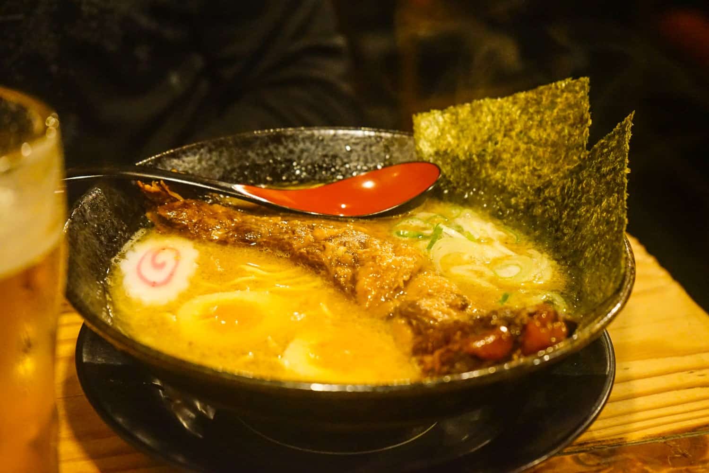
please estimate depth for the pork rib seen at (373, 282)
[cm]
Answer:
Estimated at 35.5 centimetres.
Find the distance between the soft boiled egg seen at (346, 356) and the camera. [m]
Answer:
Around 0.314 metres.
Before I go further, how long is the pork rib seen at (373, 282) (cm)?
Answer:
Roughly 19.2 centimetres at its longest.
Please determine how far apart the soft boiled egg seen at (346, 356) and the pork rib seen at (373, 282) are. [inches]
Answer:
Around 2.0 inches.
